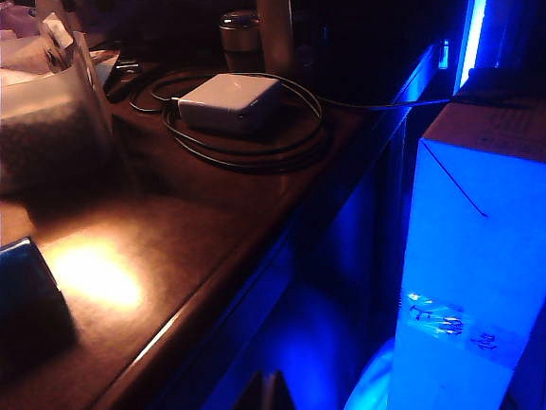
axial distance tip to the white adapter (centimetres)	34
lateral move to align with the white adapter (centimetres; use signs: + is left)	+7
